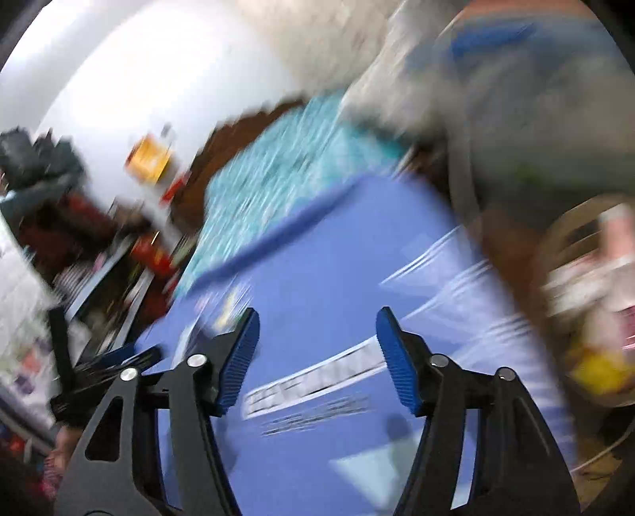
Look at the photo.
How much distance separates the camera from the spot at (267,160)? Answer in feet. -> 6 feet.
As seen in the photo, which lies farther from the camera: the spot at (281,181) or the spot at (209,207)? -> The spot at (209,207).
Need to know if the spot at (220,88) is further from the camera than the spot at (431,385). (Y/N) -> Y.
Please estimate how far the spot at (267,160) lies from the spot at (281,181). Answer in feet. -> 3 feet.
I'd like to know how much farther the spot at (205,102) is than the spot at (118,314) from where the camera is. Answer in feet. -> 2 feet.
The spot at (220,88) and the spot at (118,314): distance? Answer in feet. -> 7 feet.
